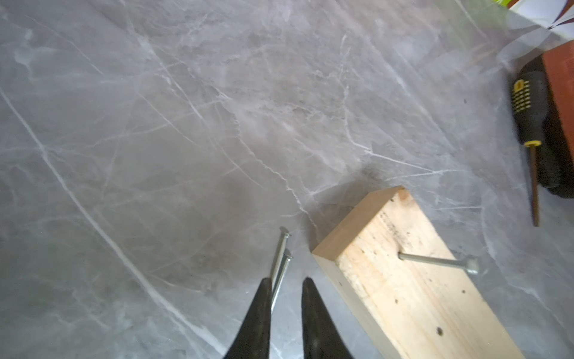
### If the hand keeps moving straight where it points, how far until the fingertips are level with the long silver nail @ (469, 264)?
0.006 m

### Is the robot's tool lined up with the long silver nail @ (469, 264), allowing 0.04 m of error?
nope

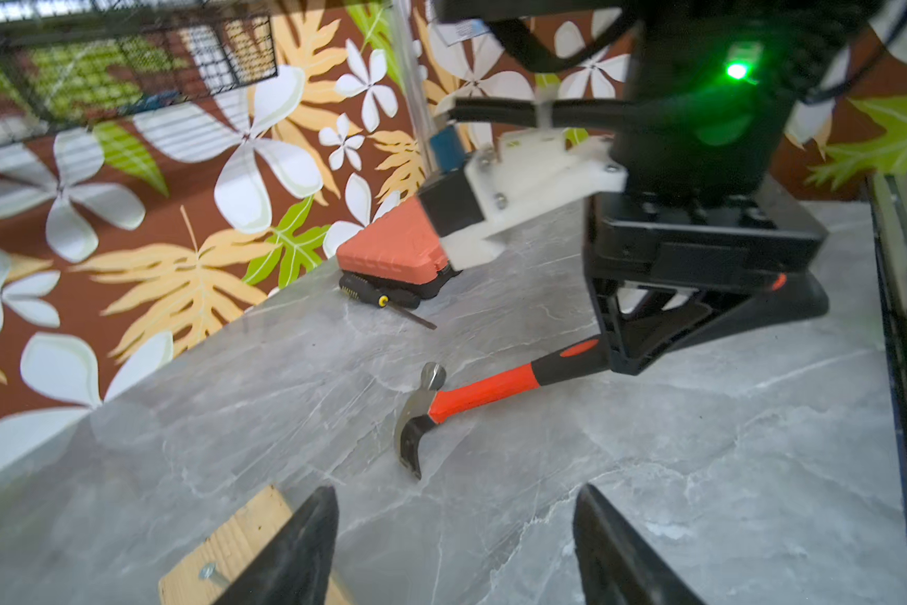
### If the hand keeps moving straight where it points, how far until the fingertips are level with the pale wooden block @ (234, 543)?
0.075 m

